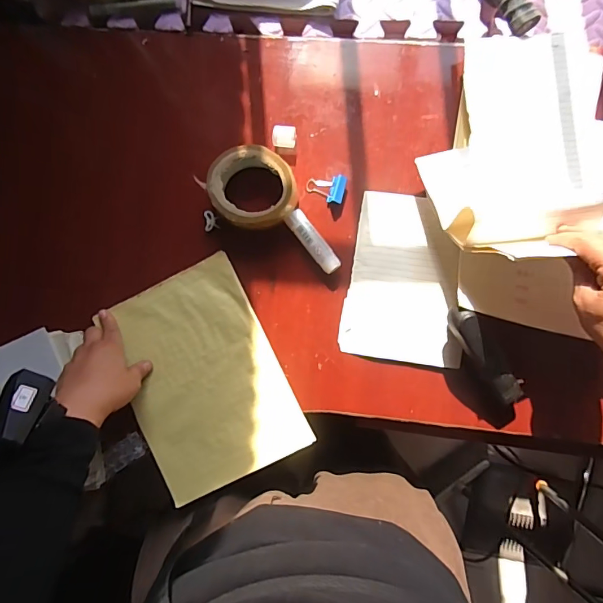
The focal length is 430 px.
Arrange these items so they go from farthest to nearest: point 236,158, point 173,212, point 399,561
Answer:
point 173,212 → point 236,158 → point 399,561

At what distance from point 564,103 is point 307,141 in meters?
0.305

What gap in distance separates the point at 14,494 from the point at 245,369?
0.846ft

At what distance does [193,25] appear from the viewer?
0.560 metres

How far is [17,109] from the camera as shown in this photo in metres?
0.578

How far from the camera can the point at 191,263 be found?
21.63 inches

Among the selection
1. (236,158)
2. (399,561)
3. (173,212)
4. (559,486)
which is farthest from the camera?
(559,486)

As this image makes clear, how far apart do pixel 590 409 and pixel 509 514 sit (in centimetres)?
80.2

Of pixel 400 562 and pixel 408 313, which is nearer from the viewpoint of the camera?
pixel 400 562

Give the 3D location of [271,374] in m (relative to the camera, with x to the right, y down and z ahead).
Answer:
(-0.036, 0.088, 0.523)

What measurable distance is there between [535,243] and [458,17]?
0.313m

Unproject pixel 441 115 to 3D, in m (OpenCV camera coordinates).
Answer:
(0.172, -0.228, 0.528)

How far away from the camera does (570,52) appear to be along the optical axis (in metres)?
0.509

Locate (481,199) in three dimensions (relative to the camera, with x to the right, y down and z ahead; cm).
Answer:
(19.9, -11.3, 47.4)

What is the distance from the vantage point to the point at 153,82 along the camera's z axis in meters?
0.570

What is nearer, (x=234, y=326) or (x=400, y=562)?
(x=400, y=562)

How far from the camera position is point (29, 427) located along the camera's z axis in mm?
346

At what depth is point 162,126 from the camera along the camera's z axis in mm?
574

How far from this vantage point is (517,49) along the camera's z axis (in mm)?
512

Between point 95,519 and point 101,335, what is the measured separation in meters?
0.811

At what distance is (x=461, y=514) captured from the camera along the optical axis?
1190 millimetres

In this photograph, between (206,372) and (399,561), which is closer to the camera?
(399,561)

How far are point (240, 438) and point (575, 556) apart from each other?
1.153 m
